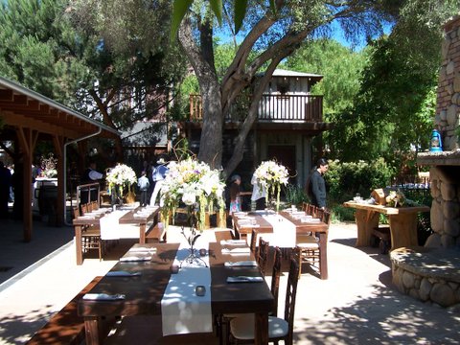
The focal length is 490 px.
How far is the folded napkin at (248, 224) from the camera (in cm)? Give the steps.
Edges: (237, 223), (259, 224)
Physical size: about 32.9 cm
Size in pixels = sqrt((259 - 237)^2 + (224 - 223)^2) = 22 px
Depth = focal length * physical size / size in pixels = 490 * 32.9 / 22 = 732.8 cm
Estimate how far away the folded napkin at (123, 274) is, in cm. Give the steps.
Edges: (106, 273), (141, 273)
Physical size: about 29.5 cm
Size in pixels = 141 - 106 = 35 px
Depth = focal length * physical size / size in pixels = 490 * 29.5 / 35 = 413.0 cm
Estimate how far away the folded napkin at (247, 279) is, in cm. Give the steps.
Edges: (226, 279), (263, 279)
Physical size: about 29.4 cm
Size in pixels = 263 - 226 = 37 px
Depth = focal length * physical size / size in pixels = 490 * 29.4 / 37 = 389.4 cm
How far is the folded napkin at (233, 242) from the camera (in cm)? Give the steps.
Edges: (220, 241), (246, 242)
Physical size: about 31.3 cm
Size in pixels = sqrt((246 - 220)^2 + (242 - 241)^2) = 26 px
Depth = focal length * physical size / size in pixels = 490 * 31.3 / 26 = 589.9 cm
